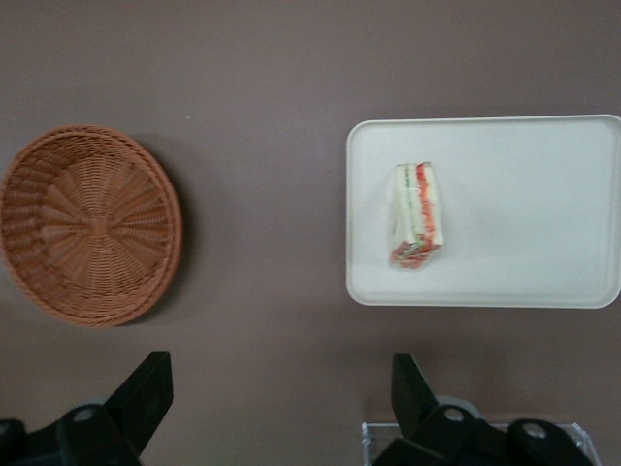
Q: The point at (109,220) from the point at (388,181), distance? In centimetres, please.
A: 43 cm
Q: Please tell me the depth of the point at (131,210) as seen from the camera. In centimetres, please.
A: 57 cm
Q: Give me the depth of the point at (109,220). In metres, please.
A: 0.58 m
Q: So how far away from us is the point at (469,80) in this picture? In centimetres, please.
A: 52 cm
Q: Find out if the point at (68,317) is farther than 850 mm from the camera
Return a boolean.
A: false
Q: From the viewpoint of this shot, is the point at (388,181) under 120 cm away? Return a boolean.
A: true
